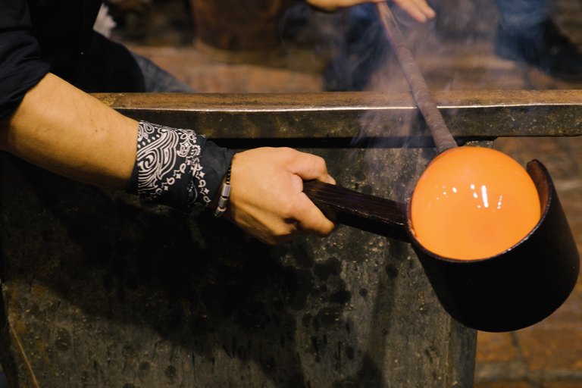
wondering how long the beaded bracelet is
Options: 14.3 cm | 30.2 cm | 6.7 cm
6.7 cm
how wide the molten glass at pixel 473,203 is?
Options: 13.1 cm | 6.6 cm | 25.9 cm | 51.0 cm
13.1 cm
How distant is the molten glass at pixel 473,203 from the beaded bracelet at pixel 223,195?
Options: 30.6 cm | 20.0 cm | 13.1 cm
30.6 cm
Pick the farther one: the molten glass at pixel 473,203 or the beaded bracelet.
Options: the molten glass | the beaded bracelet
the beaded bracelet
